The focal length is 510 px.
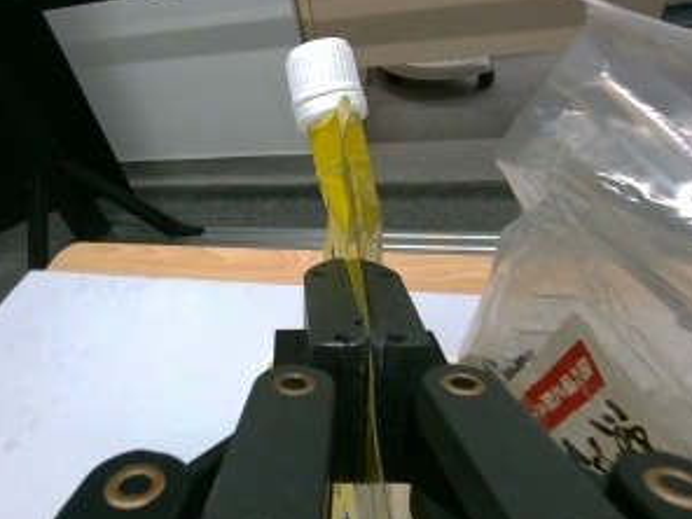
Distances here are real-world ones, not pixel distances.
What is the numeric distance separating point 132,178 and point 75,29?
1.681 feet

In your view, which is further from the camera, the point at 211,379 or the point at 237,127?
the point at 237,127

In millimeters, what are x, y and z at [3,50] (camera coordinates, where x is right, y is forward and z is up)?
(-796, 1116, 488)

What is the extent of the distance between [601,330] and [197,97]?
1488 millimetres

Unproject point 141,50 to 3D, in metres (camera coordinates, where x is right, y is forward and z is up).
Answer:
(-0.565, 1.361, 0.578)

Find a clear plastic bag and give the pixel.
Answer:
(651, 234)

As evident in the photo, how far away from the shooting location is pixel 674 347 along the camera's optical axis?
0.12 meters

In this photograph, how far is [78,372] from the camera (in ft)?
1.35

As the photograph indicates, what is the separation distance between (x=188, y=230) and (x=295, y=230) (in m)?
0.33

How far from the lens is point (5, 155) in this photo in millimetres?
1425

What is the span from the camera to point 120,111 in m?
1.51

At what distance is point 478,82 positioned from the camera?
1.80 m

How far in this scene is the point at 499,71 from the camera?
1833mm

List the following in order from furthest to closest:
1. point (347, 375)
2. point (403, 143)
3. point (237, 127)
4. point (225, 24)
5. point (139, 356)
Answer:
point (403, 143), point (237, 127), point (225, 24), point (139, 356), point (347, 375)

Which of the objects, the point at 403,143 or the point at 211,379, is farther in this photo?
the point at 403,143

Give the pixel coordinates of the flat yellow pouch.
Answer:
(347, 192)

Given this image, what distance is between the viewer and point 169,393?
0.39m

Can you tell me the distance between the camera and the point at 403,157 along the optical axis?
157.9 centimetres

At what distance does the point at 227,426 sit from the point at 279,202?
123.0 cm
